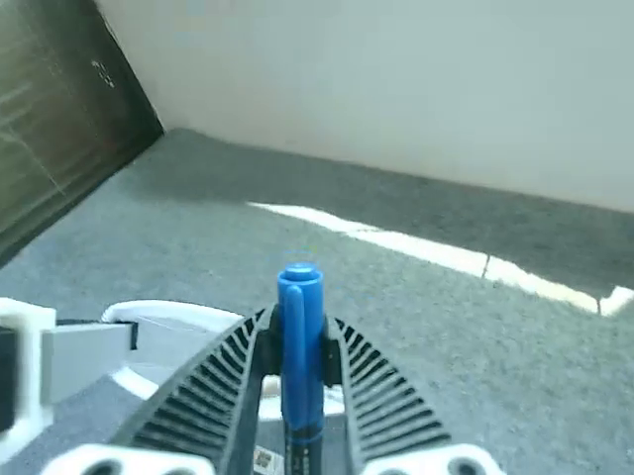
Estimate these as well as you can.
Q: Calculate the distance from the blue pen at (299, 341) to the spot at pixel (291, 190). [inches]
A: 19.1 inches.
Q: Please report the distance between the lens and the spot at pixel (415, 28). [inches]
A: 16.9 inches.
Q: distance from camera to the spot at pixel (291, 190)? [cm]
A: 59.5 centimeters.
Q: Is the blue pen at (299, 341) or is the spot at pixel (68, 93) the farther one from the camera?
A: The spot at pixel (68, 93).
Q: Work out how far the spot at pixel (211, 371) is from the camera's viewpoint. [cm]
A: 10.0 centimeters.
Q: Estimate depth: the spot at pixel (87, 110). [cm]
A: 69.1 centimeters.
